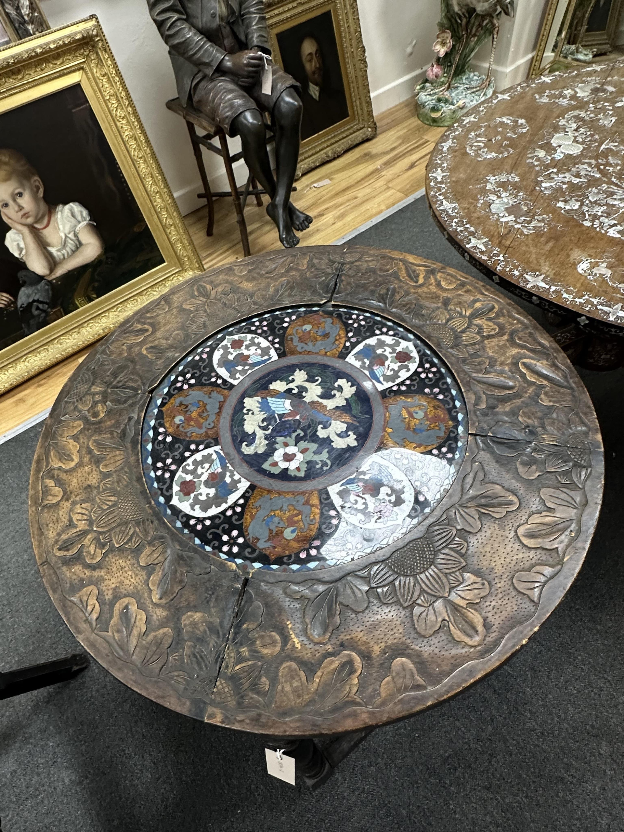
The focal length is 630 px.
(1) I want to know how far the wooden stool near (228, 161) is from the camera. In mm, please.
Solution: About 1788 millimeters
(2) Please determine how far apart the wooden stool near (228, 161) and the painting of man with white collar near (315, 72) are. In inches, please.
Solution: About 23.9 inches
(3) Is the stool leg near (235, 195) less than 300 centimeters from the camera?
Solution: Yes
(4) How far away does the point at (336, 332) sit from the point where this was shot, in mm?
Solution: About 1099 millimeters
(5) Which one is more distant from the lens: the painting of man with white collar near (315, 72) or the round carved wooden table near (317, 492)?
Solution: The painting of man with white collar
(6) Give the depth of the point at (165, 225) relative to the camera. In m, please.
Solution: About 1.808 meters
